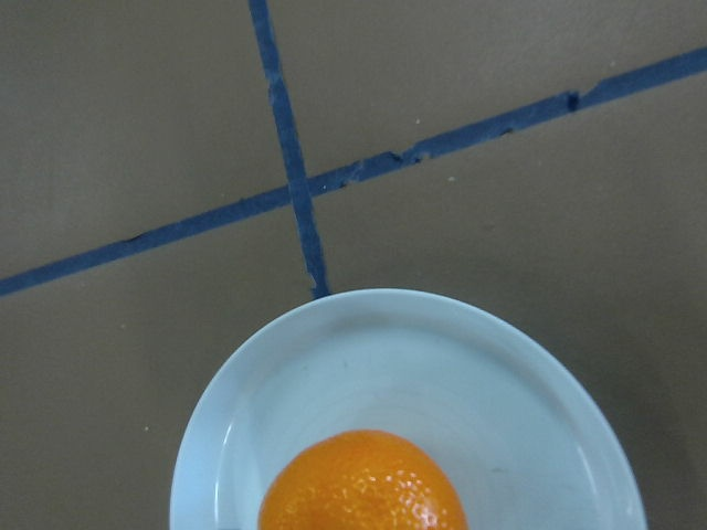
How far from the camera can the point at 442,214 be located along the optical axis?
0.226 metres

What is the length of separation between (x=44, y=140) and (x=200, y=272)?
136 millimetres

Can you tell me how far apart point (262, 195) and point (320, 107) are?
5.2 cm

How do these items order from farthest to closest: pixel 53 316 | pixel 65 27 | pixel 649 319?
pixel 65 27
pixel 53 316
pixel 649 319

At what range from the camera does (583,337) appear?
20.3 cm

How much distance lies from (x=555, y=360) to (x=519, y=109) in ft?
0.356

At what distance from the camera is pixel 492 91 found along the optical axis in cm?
22.7

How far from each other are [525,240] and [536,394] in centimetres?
6.3

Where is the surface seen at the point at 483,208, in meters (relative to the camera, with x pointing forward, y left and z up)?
(0.221, -0.056, 0.024)

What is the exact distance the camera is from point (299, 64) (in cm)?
25.7

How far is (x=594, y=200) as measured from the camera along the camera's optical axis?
20.9 centimetres

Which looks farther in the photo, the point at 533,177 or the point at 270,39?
the point at 270,39

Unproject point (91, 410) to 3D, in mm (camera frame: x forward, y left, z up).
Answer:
(266, 137, -77)

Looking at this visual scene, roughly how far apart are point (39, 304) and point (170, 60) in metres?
0.154

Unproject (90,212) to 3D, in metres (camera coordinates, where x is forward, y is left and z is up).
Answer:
(0.283, 0.147, 0.028)

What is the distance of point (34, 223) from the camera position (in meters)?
0.293

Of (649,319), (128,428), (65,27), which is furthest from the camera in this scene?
(65,27)

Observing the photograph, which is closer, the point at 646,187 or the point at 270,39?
the point at 646,187

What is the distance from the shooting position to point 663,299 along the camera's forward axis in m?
0.197

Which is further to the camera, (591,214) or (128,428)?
(128,428)

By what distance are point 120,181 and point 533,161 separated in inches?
8.39

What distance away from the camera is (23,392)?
27.9 cm

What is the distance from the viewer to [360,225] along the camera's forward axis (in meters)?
0.236
